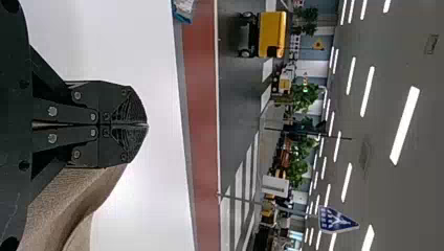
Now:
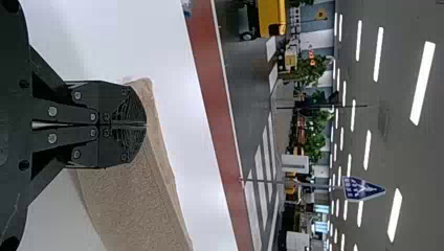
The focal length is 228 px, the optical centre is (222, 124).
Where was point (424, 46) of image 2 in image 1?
[409, 91]
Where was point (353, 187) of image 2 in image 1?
[328, 218]
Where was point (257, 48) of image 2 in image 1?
[253, 67]
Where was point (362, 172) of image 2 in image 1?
[339, 203]
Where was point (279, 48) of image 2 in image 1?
[275, 70]
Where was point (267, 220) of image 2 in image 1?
[239, 239]
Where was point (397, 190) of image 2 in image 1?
[370, 227]
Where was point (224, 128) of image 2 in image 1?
[208, 140]
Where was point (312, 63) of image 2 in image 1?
[305, 90]
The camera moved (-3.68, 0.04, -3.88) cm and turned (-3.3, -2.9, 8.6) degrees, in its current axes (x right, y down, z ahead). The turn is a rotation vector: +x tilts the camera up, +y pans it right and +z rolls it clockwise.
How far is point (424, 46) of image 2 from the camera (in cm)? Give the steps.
In image 1: (409, 91)
Lens distortion: small
With the camera's turn undone = (409, 91) rotated by (3.3, 2.9, -8.6) degrees = (423, 45)
Disparity in x = 423 - 424 = -1 px, too small to triangulate
Depth ≈ 330.8 cm
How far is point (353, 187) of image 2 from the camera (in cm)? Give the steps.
In image 1: (328, 218)
Lens distortion: small
With the camera's turn undone = (328, 218) rotated by (3.3, 2.9, -8.6) degrees = (352, 188)
Disparity in x = 352 - 353 = -1 px, too small to triangulate
Depth ≈ 307.4 cm
